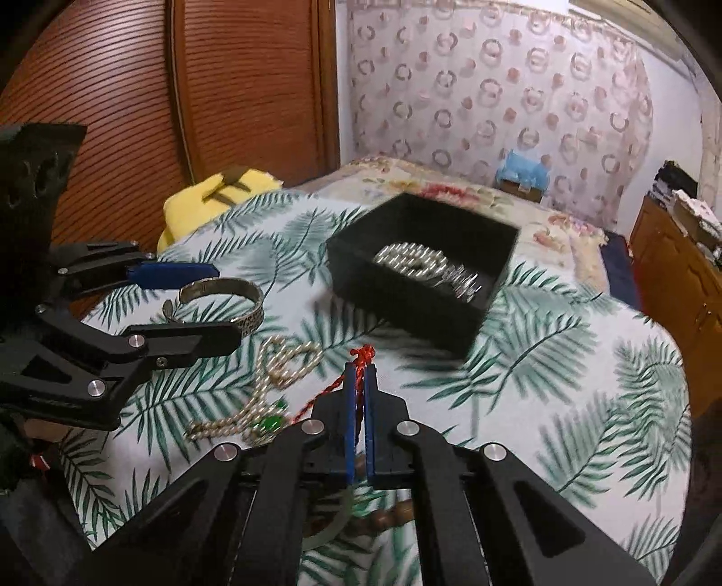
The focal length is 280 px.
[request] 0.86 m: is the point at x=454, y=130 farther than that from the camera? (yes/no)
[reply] yes
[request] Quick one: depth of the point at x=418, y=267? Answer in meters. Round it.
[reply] 0.26 m
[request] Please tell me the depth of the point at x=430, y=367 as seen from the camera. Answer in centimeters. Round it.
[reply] 19 cm
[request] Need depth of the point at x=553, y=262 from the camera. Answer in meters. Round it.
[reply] 0.76 m
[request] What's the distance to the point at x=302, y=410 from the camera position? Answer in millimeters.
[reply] 170 mm
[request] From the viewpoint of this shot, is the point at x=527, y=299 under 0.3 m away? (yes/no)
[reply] yes
